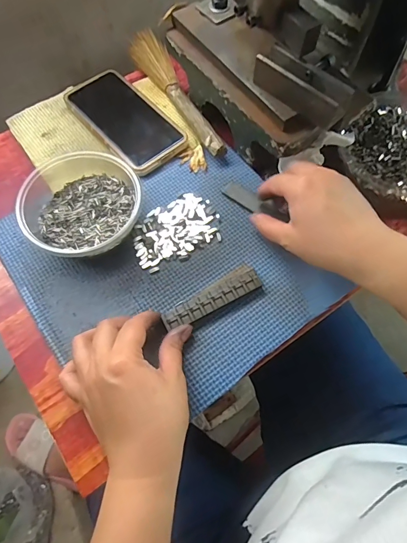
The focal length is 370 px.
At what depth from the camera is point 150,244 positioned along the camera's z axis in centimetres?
37.8

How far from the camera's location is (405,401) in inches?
17.17

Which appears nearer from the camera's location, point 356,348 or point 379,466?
point 379,466

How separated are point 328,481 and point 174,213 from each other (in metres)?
0.287

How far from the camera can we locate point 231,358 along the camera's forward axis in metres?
0.335

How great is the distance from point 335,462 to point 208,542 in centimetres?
15.4

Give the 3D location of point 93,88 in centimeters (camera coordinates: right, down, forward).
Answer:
(-13.6, -22.7, 46.4)

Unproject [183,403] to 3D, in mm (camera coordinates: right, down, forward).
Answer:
(-15, 101, 287)

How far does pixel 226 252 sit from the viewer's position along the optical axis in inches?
14.88

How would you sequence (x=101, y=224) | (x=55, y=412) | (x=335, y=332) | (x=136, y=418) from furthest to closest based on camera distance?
(x=335, y=332) > (x=101, y=224) > (x=55, y=412) > (x=136, y=418)

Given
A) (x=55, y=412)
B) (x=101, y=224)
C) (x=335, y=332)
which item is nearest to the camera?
(x=55, y=412)

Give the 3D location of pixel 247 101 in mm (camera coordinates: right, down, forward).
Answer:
(44, -170, 375)

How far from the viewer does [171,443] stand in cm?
27.0

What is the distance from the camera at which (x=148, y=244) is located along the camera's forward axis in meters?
0.378

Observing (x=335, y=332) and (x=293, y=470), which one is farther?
(x=335, y=332)

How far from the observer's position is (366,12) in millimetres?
367

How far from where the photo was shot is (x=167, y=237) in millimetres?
381

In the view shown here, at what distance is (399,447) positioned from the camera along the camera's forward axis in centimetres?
37.9

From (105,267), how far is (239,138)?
0.201 meters

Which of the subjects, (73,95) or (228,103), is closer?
(228,103)

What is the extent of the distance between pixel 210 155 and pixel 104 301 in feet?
0.658

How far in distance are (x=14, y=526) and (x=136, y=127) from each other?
78.9cm

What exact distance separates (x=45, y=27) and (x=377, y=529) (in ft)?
2.346
